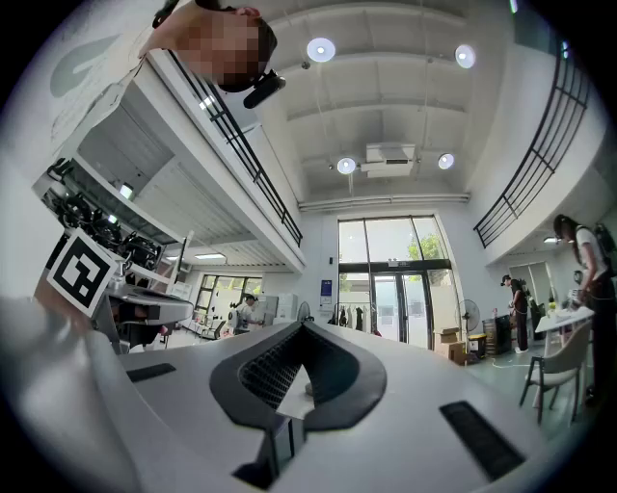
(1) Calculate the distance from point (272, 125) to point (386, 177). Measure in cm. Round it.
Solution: about 391 centimetres
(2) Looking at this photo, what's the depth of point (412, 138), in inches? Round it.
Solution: about 120 inches
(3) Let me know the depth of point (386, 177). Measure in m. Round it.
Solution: about 4.30 metres
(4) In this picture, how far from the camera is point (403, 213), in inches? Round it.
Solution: about 165 inches
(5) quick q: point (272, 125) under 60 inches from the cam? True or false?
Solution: false
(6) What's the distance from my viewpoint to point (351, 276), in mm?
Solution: about 3929 millimetres
